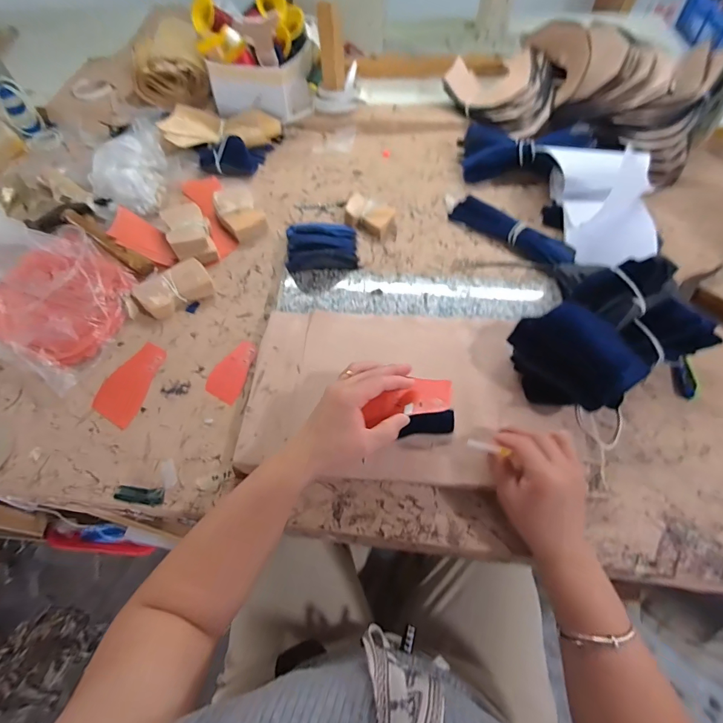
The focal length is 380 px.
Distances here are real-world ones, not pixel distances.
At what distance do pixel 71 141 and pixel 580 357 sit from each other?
1.01 m

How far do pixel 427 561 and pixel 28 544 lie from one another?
111.6cm

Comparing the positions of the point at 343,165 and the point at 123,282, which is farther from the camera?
the point at 343,165

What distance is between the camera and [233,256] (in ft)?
2.00

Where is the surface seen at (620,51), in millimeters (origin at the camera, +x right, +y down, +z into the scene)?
(427, -513, 640)

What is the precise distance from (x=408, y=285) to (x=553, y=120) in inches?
18.35

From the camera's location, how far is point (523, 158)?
2.216 ft

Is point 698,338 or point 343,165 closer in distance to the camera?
point 698,338

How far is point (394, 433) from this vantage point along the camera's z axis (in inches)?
14.79

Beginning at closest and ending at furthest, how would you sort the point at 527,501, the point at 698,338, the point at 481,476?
the point at 527,501
the point at 481,476
the point at 698,338

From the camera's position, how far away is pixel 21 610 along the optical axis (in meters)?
0.98

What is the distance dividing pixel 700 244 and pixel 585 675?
2.015 ft

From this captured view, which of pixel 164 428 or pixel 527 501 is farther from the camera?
pixel 164 428

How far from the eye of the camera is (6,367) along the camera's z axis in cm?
50.1

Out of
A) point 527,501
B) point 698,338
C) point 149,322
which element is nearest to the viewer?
point 527,501

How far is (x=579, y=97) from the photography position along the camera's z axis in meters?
0.68

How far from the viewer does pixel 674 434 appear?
17.85 inches

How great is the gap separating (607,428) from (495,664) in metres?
0.31

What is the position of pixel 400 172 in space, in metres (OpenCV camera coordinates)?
(0.071, -0.352, 0.711)

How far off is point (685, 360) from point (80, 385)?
2.528ft

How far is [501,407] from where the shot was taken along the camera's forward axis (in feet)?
1.47

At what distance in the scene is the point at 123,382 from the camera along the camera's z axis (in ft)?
1.62

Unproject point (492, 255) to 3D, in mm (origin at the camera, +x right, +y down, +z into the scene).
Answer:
(203, -166, 601)
